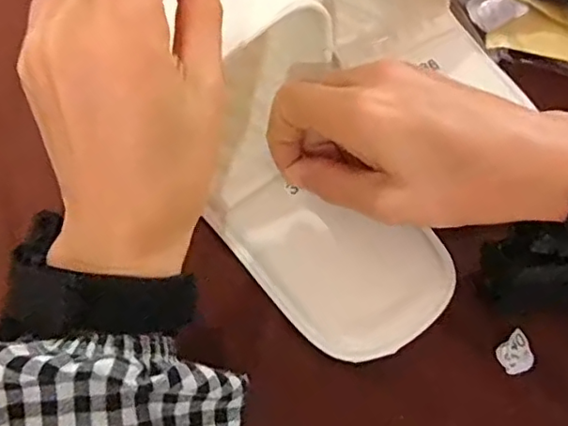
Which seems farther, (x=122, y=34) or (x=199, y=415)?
(x=199, y=415)

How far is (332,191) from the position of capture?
27.8 cm

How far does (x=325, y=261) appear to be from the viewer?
288mm

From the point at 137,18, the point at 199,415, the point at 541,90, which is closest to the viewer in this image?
the point at 137,18

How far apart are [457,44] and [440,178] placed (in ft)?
0.451

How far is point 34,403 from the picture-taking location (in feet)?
0.669

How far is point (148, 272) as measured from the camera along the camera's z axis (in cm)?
21.7

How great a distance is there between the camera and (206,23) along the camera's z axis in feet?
0.715

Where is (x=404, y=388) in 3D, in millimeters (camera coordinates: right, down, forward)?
(83, 122, 414)

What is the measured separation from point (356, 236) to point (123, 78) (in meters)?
0.145

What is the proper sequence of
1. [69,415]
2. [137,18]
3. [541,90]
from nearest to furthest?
[137,18] → [69,415] → [541,90]

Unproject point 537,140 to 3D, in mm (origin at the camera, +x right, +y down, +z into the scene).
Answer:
(101, -29, 241)

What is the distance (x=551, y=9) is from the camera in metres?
0.354

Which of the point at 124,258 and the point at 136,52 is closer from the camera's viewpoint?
the point at 136,52

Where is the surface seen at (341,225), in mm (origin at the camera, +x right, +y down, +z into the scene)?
(28, 6, 294)

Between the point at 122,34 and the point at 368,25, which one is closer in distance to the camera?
the point at 122,34

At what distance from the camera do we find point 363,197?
26.8 centimetres

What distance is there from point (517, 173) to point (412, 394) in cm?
22.1

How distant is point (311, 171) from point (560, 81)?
0.164 metres

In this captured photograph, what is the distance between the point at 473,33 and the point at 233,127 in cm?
15.7

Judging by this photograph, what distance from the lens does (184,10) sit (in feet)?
0.709

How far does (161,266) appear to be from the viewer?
0.721 feet

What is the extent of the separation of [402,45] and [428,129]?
12.1 centimetres
